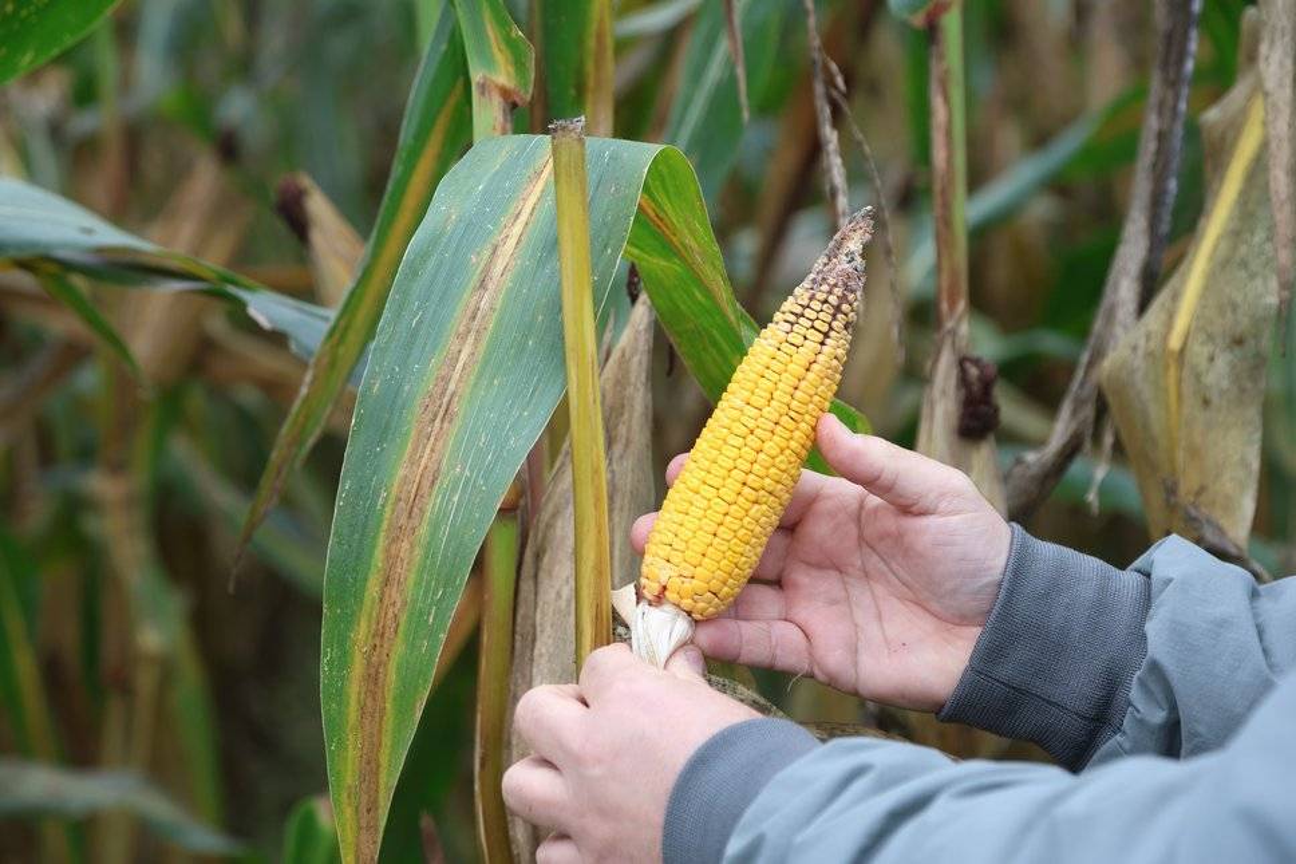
Let me know whether the corn cob is farther from the camera than 60 centimetres. Yes
Depth reading at the point at x=473, y=445? No need to be exact. Reply in plain English. I'd say 81 centimetres.
How far is the diseased corn leaf @ x=481, y=419 from me, looking through this camera? No need to be exact. Reply in plain English. About 81 centimetres.
What's the camera depth reading for the corn plant stem @ x=583, y=394? No need to be exact. Reply in plain English. The corn plant stem @ x=583, y=394 sits about 81 centimetres away.
